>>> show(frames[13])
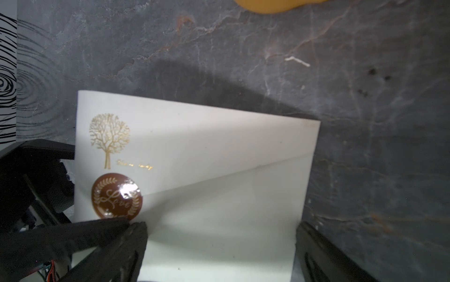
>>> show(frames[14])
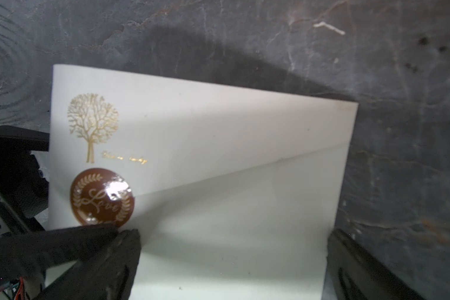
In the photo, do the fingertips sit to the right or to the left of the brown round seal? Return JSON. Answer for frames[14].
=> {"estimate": "right"}
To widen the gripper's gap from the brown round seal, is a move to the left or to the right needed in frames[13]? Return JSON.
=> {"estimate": "right"}
